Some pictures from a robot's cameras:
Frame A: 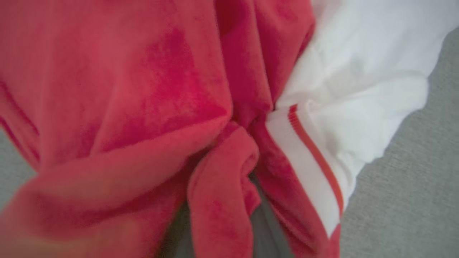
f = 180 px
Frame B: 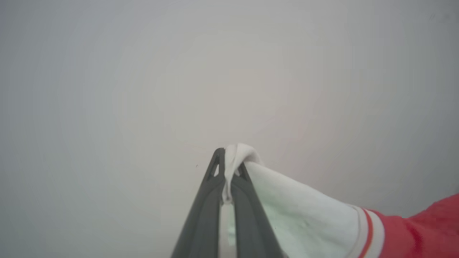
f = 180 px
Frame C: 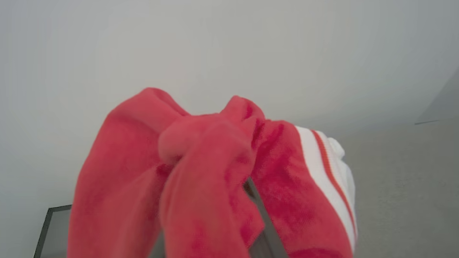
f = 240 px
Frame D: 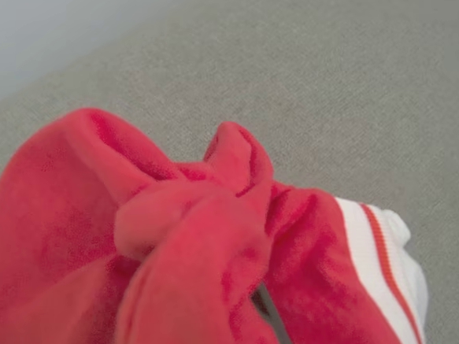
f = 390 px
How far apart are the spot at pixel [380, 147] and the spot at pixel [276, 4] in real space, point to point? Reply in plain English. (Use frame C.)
Measured point to point, the spot at pixel [380, 147] and the spot at pixel [276, 4] are 37.8cm apart.

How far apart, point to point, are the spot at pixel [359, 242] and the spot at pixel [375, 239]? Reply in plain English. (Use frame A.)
The actual distance between the spot at pixel [359, 242] and the spot at pixel [375, 239] is close to 1.1cm.

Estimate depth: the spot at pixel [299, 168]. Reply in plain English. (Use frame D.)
The spot at pixel [299, 168] sits 32.5cm from the camera.

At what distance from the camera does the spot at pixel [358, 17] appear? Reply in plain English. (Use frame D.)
Seen from the camera, the spot at pixel [358, 17] lies at a depth of 42.3cm.

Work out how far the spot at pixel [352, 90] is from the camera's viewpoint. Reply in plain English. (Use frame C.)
The estimated depth of the spot at pixel [352, 90] from the camera is 61.2cm.

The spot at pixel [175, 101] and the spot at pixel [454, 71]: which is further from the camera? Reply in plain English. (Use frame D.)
Seen from the camera, of the spot at pixel [175, 101] and the spot at pixel [454, 71] the further one is the spot at pixel [454, 71].

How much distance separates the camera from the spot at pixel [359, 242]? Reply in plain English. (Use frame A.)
The spot at pixel [359, 242] has a depth from the camera of 9.4cm.

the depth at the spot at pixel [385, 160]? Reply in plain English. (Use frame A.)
The depth of the spot at pixel [385, 160] is 9.4cm.

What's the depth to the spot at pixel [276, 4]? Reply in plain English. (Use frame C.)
The camera sees the spot at pixel [276, 4] at a depth of 41.6cm.

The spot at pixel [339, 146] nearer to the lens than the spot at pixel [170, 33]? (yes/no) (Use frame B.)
No

